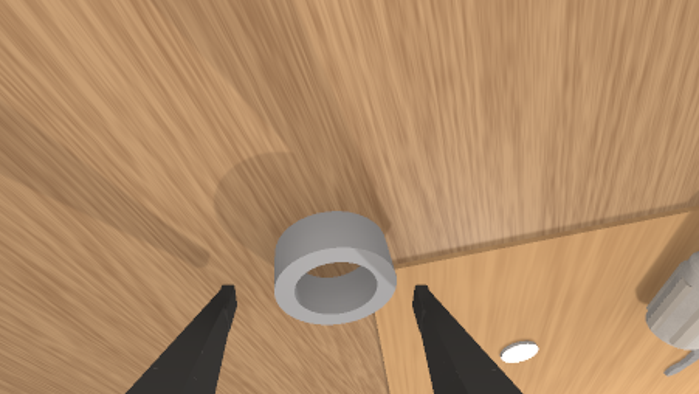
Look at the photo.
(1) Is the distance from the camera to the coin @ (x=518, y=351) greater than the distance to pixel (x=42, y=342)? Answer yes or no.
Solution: yes
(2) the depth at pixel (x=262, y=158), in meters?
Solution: The depth is 0.126 meters.
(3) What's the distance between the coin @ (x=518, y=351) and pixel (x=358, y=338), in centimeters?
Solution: Somewhere around 9.6 centimeters.
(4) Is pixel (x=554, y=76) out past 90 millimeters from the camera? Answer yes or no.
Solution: yes
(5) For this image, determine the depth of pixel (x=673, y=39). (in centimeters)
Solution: About 12.2 centimeters from the camera.
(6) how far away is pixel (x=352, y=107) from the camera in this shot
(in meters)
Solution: Approximately 0.120 meters.
